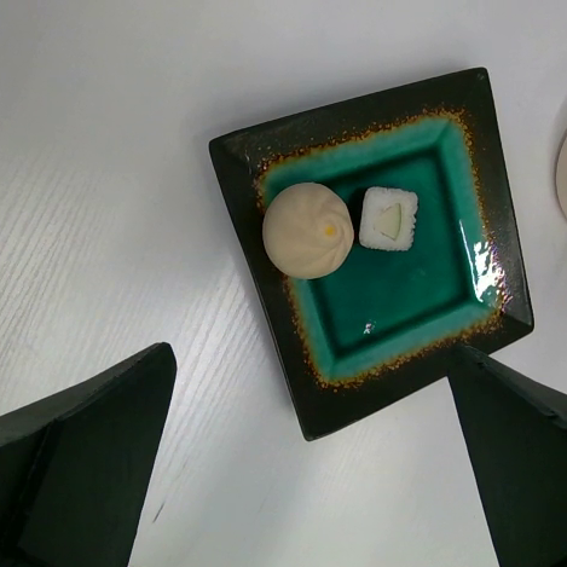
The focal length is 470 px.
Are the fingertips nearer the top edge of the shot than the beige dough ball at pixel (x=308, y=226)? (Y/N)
N
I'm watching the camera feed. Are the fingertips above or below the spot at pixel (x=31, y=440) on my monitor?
above
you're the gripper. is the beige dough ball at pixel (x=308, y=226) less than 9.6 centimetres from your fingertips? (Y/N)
N
